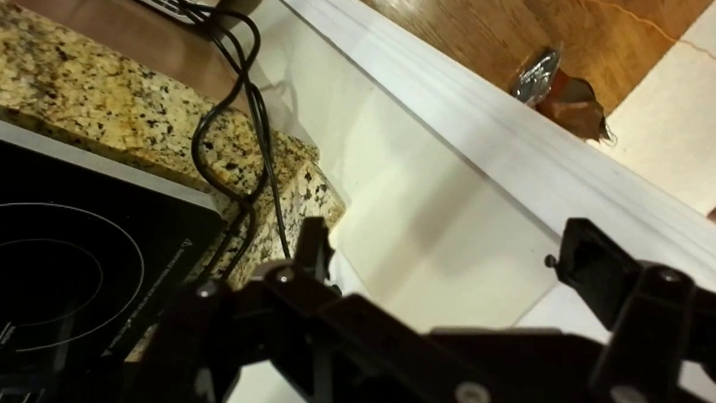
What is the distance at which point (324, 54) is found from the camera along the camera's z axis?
0.70 metres

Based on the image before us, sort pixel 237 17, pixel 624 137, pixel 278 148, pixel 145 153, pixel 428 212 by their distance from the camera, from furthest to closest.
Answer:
pixel 624 137 → pixel 237 17 → pixel 278 148 → pixel 145 153 → pixel 428 212

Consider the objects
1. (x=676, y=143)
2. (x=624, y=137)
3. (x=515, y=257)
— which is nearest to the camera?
(x=515, y=257)

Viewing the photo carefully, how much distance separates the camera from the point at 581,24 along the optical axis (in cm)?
204.8

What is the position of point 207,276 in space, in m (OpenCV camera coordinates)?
(-0.216, 0.107, 0.634)

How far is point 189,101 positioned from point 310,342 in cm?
45.4

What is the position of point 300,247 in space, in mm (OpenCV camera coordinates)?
(-17, 14, 134)

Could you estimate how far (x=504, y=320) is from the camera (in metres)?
0.36

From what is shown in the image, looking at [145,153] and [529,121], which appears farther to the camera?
[145,153]

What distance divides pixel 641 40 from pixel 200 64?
6.986 ft

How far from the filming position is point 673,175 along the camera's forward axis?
172.9 cm

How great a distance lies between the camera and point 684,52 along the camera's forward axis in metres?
1.88

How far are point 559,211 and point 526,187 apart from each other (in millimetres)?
37

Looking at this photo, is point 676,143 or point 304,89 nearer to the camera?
point 304,89

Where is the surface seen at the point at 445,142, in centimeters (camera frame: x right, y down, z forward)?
(9.4, -6.4, 46.9)

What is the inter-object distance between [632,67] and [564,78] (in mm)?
544

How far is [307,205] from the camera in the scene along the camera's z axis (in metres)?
0.57

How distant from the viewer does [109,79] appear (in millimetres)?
436

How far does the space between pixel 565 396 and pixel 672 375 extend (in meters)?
0.02

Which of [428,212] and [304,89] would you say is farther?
[304,89]

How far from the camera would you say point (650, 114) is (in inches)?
74.00

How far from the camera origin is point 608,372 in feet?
0.24

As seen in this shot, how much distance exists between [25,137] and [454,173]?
40.0 centimetres
